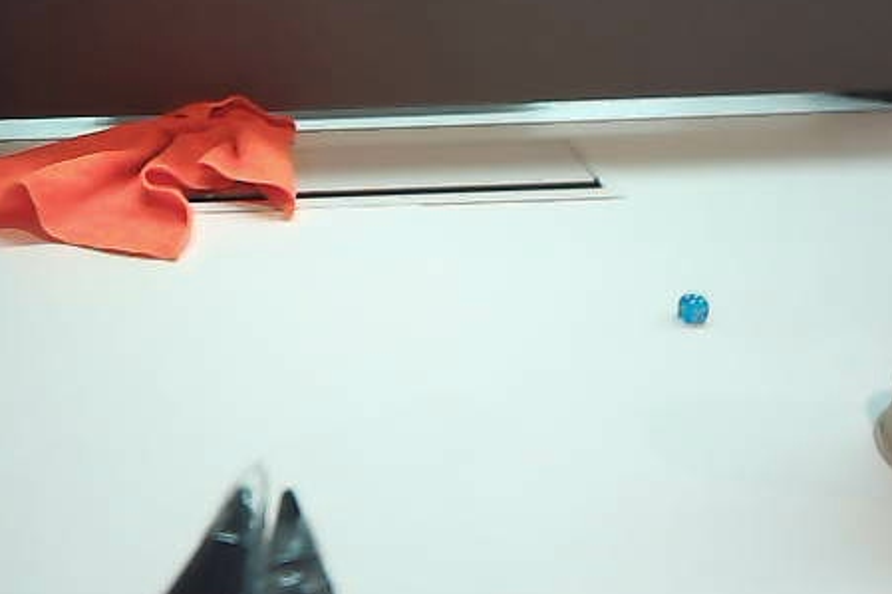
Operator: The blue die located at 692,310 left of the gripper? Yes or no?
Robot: no
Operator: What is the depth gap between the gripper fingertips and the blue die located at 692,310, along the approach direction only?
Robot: 12.1 inches
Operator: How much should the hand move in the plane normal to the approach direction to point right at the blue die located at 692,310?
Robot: 7.2 inches to the right and 8.3 inches down
